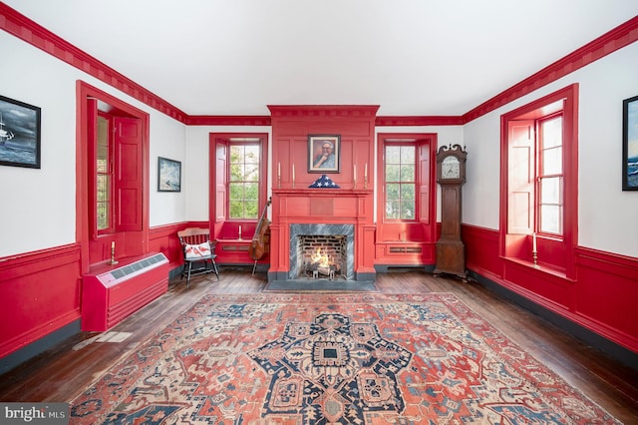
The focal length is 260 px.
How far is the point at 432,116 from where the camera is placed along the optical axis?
531cm

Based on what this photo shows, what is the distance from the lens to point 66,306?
2863mm

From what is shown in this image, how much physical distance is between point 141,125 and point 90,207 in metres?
1.64

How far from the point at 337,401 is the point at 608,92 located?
3.95 meters

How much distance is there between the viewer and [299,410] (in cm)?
188

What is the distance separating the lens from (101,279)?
306 cm

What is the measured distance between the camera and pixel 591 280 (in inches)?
113

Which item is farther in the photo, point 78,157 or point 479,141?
point 479,141

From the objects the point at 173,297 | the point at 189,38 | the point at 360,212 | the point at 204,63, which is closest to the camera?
the point at 189,38

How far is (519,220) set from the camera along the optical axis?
4.16 meters

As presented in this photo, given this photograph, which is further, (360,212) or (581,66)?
(360,212)

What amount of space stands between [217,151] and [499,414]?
5.74 metres

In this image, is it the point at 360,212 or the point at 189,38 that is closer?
the point at 189,38

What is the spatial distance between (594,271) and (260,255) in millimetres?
4693

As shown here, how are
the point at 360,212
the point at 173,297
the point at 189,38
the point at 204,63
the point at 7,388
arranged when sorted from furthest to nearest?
1. the point at 360,212
2. the point at 173,297
3. the point at 204,63
4. the point at 189,38
5. the point at 7,388

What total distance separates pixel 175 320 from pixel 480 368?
3348mm

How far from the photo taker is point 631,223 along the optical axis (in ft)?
8.16

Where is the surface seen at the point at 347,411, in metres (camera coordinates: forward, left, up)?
(1.87, -0.20, -1.42)

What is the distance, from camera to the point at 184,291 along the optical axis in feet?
13.9

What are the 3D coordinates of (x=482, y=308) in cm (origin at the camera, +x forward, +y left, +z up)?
(362, -228, -134)

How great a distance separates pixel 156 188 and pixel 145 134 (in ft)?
2.94

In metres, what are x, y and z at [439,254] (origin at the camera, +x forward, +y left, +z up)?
(5.14, -2.37, -0.84)

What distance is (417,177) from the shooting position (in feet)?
18.7
